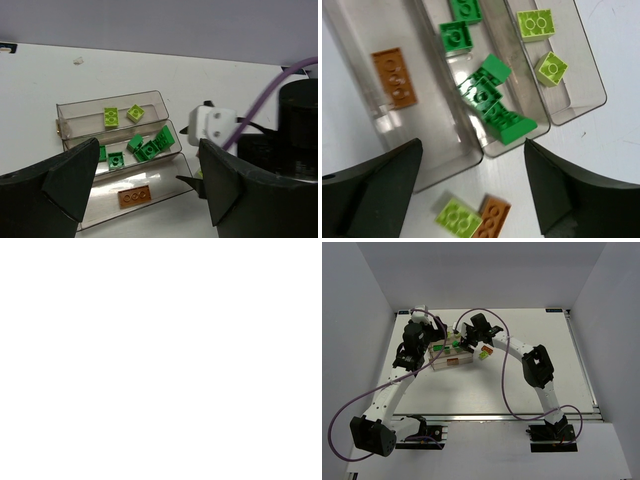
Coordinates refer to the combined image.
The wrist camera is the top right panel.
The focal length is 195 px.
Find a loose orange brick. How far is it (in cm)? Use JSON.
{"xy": [493, 216], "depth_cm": 24.4}
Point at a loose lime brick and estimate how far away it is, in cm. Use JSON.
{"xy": [455, 217], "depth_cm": 22.3}
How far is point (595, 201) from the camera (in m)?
0.059
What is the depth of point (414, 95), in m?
0.217
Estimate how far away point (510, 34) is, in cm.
20.6
